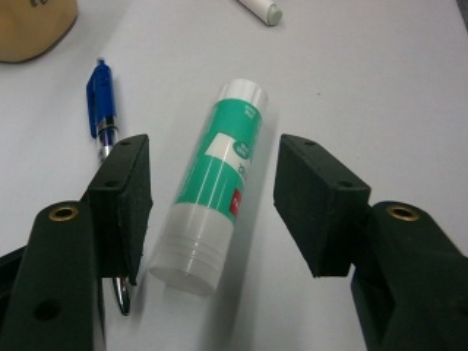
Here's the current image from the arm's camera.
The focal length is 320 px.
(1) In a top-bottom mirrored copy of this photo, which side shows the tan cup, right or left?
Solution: Left
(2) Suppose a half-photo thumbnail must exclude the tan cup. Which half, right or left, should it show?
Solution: Right
